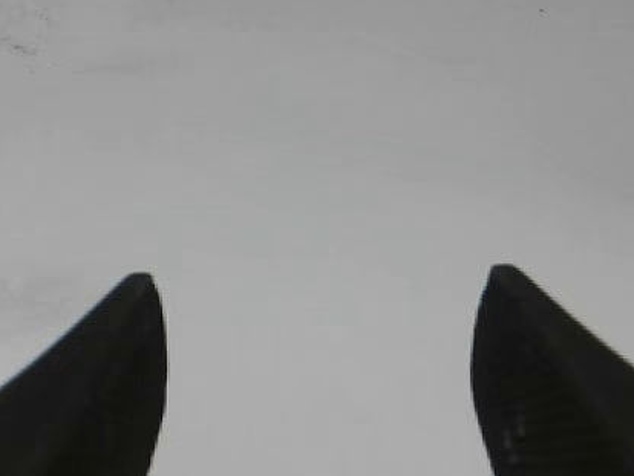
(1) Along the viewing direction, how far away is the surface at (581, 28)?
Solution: Approximately 48.3 cm.
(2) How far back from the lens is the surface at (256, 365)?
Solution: Approximately 33.8 cm.
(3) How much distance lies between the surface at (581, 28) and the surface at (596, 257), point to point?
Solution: Approximately 17.9 cm.
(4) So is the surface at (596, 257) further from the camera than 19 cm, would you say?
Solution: Yes.
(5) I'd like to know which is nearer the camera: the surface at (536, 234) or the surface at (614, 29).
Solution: The surface at (536, 234).
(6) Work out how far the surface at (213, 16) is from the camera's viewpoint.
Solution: Approximately 45.6 cm.
